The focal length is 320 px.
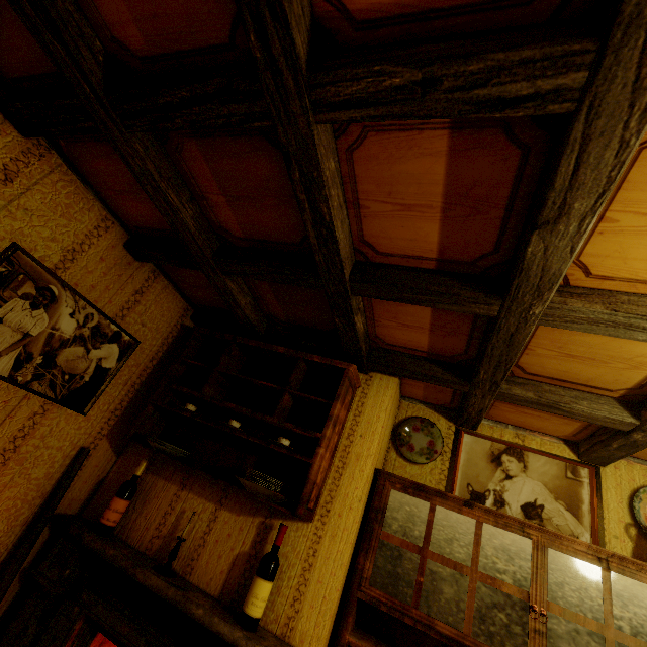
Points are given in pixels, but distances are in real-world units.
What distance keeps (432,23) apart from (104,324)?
233 cm

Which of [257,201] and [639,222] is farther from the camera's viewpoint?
[257,201]

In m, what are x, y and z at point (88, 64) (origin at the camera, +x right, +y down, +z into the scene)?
(-0.85, -0.94, 1.17)

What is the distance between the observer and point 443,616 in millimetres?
1666

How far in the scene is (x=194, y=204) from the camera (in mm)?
1725

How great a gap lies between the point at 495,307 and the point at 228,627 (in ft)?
6.49

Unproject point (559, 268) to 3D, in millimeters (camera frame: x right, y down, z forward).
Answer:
(823, -192, 1128)

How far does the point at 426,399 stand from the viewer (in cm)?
275

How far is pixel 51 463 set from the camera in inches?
79.7

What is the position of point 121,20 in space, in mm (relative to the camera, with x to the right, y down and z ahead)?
(-685, -1028, 1099)

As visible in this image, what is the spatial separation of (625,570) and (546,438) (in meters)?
0.92

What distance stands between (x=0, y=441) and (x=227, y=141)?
6.57 ft

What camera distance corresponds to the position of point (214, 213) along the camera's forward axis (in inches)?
68.9

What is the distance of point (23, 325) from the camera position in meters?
1.76

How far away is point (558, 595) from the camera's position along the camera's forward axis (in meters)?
1.65

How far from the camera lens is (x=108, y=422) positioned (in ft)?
7.66

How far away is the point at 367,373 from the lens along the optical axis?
2.45 metres

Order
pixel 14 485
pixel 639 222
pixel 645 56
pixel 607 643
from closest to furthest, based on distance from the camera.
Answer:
pixel 645 56, pixel 639 222, pixel 607 643, pixel 14 485

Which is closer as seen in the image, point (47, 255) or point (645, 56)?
point (645, 56)

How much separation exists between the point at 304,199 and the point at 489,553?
2.05 m

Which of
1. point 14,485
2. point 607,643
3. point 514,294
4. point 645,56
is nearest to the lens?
point 645,56

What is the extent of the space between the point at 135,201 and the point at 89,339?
0.93 m

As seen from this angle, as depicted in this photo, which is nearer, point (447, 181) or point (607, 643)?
point (447, 181)
